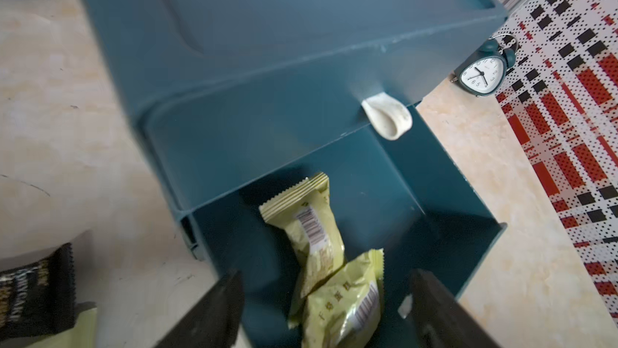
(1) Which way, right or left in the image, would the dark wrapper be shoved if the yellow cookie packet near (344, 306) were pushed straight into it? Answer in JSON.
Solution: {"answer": "left"}
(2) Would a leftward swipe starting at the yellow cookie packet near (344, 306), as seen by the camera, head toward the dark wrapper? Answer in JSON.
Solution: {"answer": "yes"}
